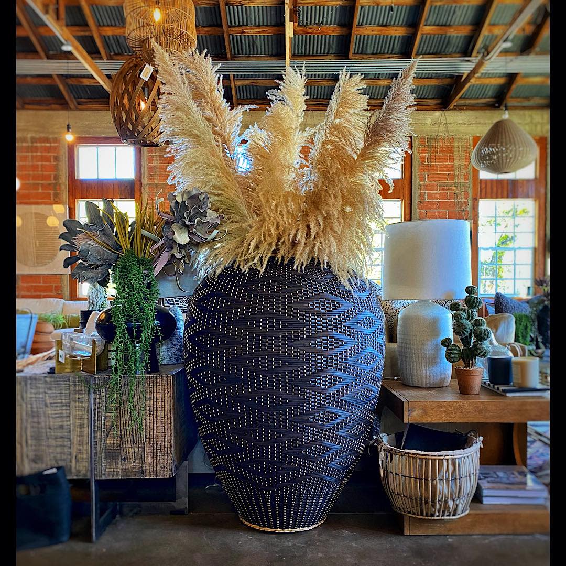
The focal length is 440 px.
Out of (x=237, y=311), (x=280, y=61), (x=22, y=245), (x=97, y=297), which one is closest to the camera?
(x=22, y=245)

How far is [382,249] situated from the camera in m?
1.20

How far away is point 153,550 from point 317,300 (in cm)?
62

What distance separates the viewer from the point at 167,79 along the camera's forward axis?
930 mm

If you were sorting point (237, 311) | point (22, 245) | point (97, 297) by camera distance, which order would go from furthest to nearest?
point (97, 297) > point (237, 311) > point (22, 245)

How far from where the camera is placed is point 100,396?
100cm

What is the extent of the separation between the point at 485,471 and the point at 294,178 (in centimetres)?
80

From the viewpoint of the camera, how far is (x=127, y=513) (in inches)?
40.3

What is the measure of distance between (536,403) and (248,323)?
0.53 metres

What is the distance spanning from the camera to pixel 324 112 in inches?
40.9

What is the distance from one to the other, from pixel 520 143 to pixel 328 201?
0.38m

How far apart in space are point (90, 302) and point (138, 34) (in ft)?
3.04

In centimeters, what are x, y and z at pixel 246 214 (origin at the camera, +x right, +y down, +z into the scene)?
(-8, -15, 98)

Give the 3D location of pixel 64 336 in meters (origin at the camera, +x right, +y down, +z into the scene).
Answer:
(-0.49, 0.12, 0.98)

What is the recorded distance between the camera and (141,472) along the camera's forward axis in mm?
1012

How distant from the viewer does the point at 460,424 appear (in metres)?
1.21

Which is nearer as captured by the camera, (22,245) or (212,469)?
(22,245)

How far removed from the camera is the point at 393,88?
0.90m

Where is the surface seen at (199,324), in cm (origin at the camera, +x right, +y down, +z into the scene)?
(-18, 9, 96)

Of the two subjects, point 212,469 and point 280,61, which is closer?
point 212,469

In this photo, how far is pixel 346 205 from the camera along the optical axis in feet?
3.09

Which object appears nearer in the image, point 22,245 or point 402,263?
point 22,245

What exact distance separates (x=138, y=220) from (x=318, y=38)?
1.74m
